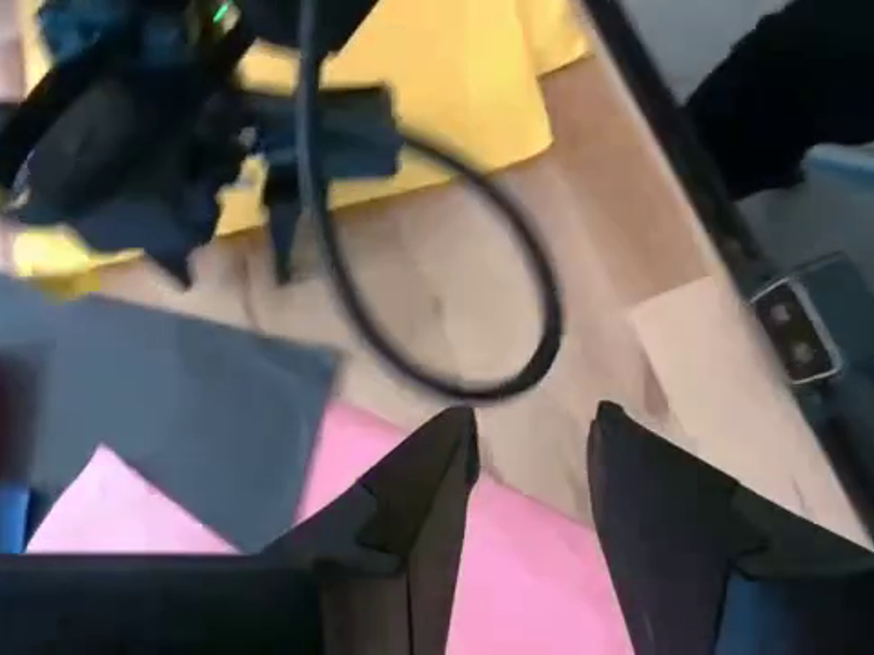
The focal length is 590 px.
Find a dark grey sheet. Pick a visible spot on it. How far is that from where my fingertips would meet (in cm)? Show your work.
Where the fingertips would meet: at (523, 435), depth ≈ 11.0 cm
Dark grey sheet: at (199, 393), depth ≈ 31.1 cm
Forward = object depth - fingertip depth = 31.1 - 11.0 = 20.1 cm
Right of the fingertips ≈ -15.3 cm
Down from the fingertips ≈ 1.3 cm
Total distance = √(forward² + right² + down²) = √(20.1² + (-15.3)² + 1.3²) = 25.3 cm
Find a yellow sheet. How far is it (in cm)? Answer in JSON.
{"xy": [457, 53], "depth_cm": 33.1}
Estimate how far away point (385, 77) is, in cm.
33.3
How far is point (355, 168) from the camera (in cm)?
25.6
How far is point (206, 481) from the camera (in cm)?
30.1
